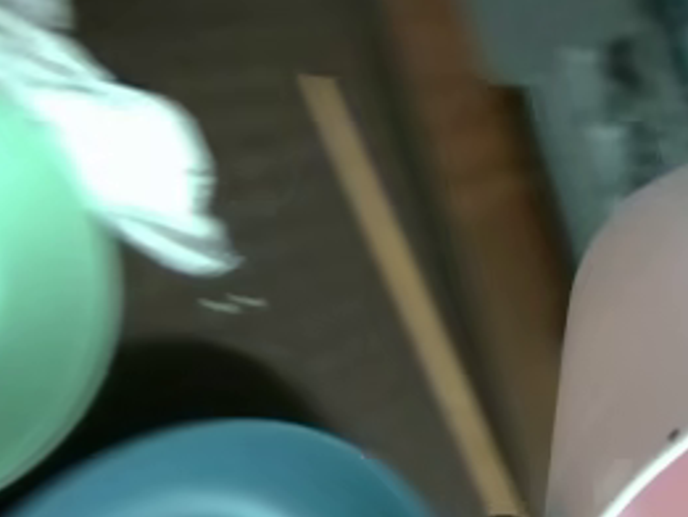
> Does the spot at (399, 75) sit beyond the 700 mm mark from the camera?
no
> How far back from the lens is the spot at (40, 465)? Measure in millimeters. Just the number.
314
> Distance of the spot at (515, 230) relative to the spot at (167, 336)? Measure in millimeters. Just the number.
200
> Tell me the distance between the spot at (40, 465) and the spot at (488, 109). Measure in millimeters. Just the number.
274
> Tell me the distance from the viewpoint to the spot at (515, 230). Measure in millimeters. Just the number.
460
